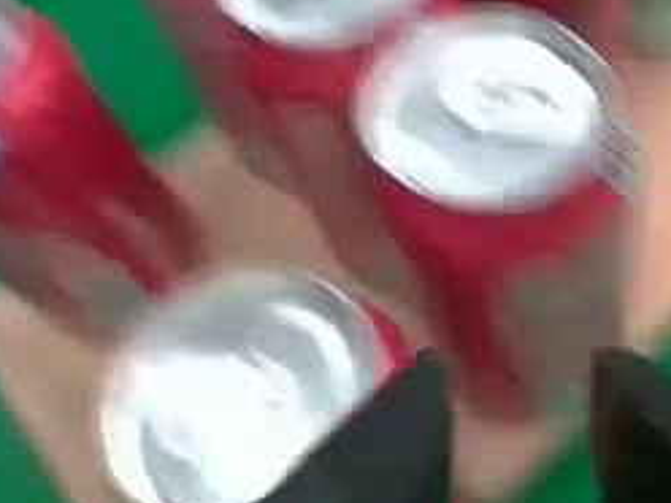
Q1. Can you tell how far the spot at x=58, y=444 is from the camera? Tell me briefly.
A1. Measured from the camera, the spot at x=58, y=444 is 32.3 cm away.

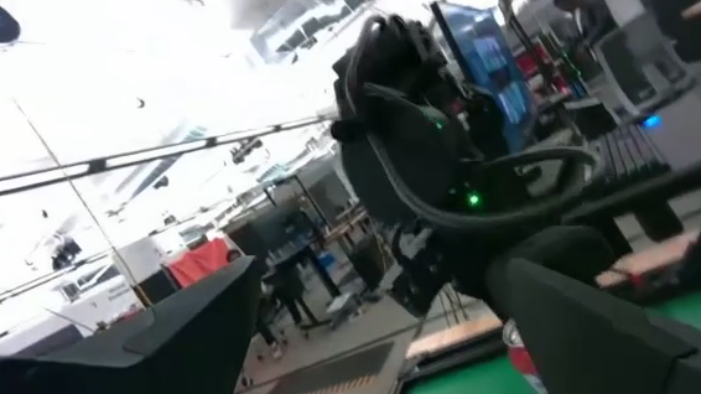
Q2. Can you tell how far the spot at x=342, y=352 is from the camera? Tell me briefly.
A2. Measured from the camera, the spot at x=342, y=352 is 363.2 cm away.

